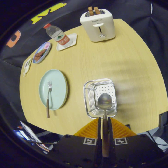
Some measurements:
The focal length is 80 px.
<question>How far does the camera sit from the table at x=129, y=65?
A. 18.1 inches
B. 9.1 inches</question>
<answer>B</answer>
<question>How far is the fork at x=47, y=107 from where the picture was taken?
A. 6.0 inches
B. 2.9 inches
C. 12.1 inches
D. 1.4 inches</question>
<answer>C</answer>
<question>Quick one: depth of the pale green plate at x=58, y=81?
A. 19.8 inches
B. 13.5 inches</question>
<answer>B</answer>
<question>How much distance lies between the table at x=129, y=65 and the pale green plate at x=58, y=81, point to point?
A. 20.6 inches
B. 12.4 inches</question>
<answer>B</answer>
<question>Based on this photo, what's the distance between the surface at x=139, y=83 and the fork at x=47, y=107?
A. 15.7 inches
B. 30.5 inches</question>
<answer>A</answer>
